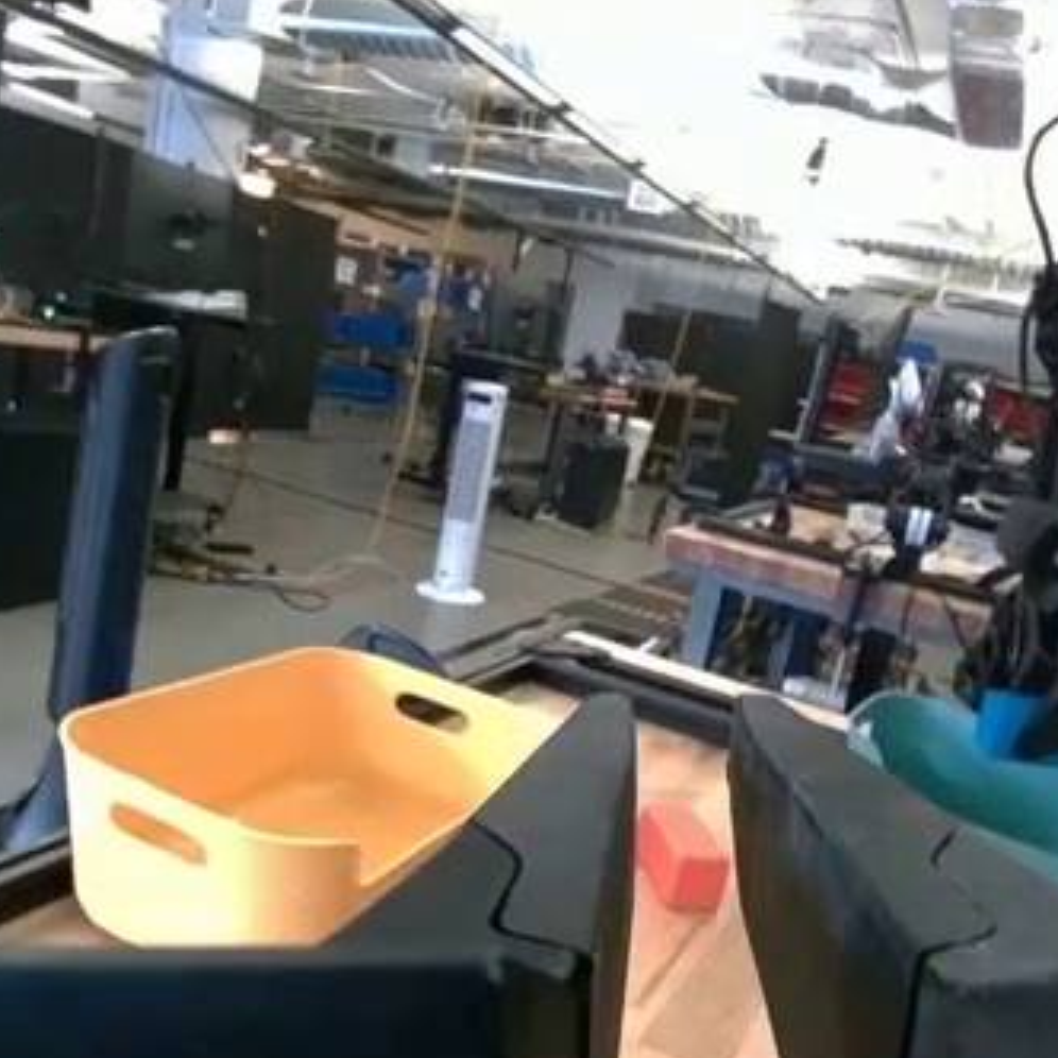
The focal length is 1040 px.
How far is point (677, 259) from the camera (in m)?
5.362
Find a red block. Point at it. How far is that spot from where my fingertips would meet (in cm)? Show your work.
Where the fingertips would meet: pixel (691, 747), depth ≈ 11.0 cm
Red block: pixel (686, 862), depth ≈ 52.9 cm
Ahead = object depth - fingertip depth = 52.9 - 11.0 = 41.9 cm
Right of the fingertips ≈ 3.6 cm
Down from the fingertips ≈ 13.2 cm
Distance = √(ahead² + right² + down²) = √(41.9² + 3.6² + 13.2²) = 44.1 cm
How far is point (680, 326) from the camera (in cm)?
533.8
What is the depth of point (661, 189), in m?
5.184
